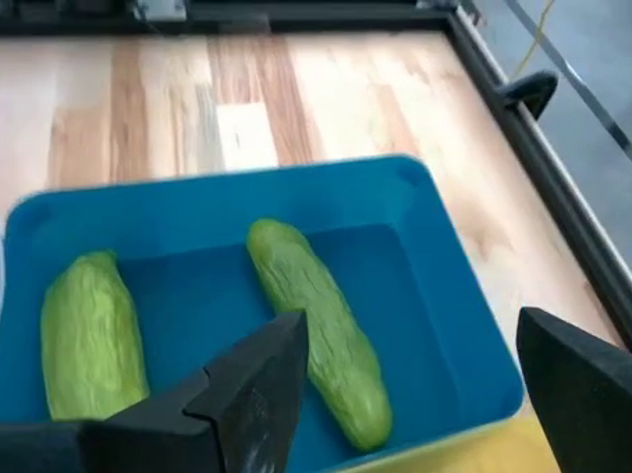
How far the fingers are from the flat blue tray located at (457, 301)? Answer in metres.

0.193 m

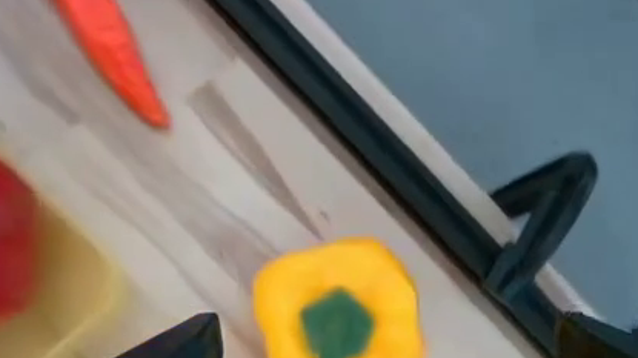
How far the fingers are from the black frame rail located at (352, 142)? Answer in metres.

0.188 m

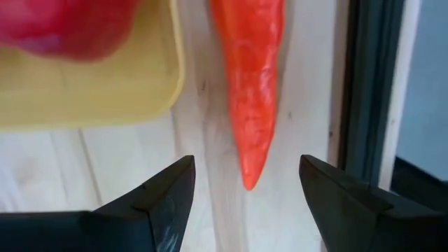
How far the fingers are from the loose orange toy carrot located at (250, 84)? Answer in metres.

0.046 m

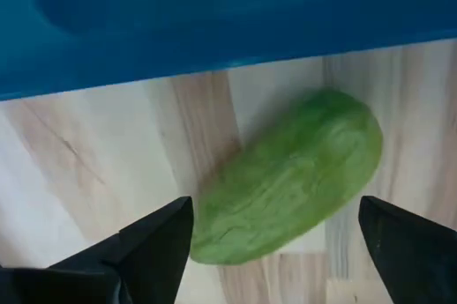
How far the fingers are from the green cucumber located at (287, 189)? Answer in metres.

0.012 m

